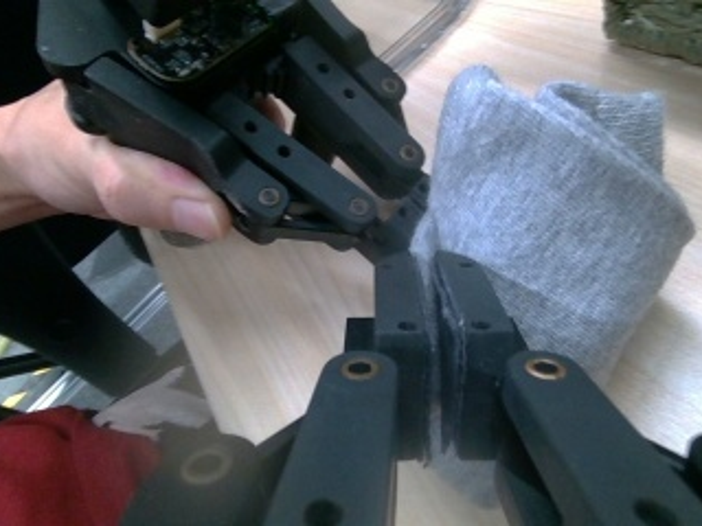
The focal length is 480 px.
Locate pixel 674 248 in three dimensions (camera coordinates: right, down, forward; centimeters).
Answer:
(5.9, -0.3, 8.3)

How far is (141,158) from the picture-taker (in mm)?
118

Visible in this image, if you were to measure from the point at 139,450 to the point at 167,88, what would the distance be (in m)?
0.211

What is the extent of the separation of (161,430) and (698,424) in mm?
265

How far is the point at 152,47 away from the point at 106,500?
0.660 feet

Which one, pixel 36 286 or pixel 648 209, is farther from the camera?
pixel 36 286

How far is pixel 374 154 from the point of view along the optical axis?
13.8 centimetres

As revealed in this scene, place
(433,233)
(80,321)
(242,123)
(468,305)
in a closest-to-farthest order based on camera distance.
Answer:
(468,305) < (433,233) < (242,123) < (80,321)

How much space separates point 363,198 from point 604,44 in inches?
4.96

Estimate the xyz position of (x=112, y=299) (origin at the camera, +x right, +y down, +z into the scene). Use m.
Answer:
(-0.707, 0.108, 1.463)

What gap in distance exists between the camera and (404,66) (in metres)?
0.228

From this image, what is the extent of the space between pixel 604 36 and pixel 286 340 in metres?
0.164

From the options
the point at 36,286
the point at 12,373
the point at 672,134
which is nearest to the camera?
the point at 672,134

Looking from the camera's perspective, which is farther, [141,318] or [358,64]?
[141,318]

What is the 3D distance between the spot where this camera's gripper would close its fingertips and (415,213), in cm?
2.9

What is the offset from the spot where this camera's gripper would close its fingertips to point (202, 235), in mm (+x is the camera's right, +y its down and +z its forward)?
(-52, -13, 9)

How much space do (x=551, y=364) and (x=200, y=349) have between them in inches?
6.29

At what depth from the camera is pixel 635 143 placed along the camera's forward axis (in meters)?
0.082

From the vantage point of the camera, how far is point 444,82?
0.681 ft

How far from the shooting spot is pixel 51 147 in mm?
151

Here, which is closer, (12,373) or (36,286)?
(36,286)

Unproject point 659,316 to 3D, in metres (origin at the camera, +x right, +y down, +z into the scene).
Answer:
(0.078, 0.014, 0.116)

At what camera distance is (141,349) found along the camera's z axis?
48.3 cm

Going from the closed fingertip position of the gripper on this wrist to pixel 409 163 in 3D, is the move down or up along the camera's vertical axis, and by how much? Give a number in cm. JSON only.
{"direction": "up", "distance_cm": 3.4}

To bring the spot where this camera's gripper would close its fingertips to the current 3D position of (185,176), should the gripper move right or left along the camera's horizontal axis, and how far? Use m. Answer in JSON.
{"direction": "left", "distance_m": 0.056}

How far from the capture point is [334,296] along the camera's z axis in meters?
0.175

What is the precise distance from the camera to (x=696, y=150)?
13.3 cm
